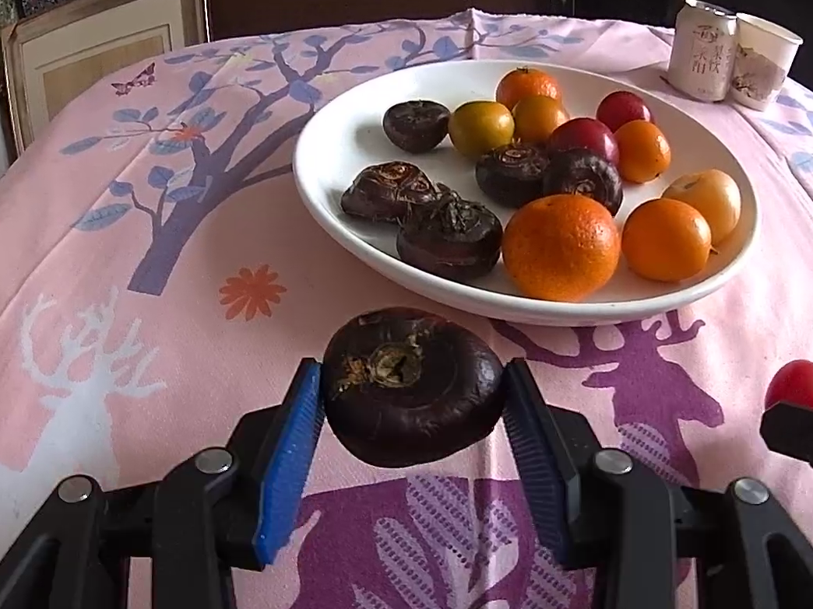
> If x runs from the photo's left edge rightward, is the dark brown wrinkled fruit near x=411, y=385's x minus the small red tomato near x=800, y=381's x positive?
no
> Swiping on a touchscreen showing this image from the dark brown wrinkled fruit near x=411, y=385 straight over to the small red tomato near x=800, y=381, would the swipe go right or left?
right
